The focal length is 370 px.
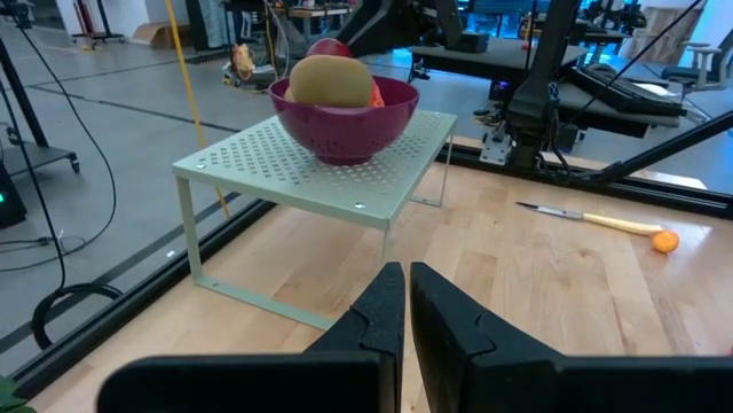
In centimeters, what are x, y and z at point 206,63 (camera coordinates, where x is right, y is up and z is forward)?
(-223.1, 200.7, 504.9)

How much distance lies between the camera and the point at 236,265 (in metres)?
0.471

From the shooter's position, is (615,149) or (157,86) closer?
(615,149)

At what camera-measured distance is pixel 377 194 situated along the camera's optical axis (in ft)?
1.102

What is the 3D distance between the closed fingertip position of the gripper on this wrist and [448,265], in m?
0.400

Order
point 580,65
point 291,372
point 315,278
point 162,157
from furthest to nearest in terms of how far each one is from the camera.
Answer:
point 162,157 > point 580,65 > point 315,278 > point 291,372

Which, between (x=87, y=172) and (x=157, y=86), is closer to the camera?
(x=87, y=172)

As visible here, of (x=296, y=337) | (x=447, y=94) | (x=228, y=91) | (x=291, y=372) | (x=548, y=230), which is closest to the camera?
(x=291, y=372)

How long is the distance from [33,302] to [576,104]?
79.98 inches

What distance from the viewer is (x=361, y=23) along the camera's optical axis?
0.399 m

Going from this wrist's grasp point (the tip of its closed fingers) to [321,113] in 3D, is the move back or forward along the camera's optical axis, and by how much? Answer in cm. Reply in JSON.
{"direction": "forward", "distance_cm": 20.0}

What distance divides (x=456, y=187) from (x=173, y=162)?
2.436 meters

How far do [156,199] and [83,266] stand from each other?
0.601 m

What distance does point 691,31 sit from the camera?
4.001m

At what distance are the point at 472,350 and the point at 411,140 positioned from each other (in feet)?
1.374

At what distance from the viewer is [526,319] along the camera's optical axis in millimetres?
418

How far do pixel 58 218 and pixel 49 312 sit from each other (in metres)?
0.767

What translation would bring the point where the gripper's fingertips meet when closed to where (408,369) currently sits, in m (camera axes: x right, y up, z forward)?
(0.027, -0.135, 0.246)

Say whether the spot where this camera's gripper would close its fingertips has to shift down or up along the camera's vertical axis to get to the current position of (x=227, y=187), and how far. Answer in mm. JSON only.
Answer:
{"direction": "up", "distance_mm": 40}

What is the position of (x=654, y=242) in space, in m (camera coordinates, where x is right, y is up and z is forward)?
(0.424, -0.048, 0.546)

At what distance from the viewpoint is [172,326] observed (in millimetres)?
384

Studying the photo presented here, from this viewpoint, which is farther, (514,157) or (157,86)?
(157,86)

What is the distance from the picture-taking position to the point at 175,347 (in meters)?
0.363

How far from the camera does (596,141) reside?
2.649 metres

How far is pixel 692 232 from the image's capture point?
59.5 cm

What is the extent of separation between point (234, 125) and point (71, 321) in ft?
7.088

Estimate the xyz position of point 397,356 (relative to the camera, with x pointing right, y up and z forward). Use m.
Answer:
(0.005, -0.026, 0.065)
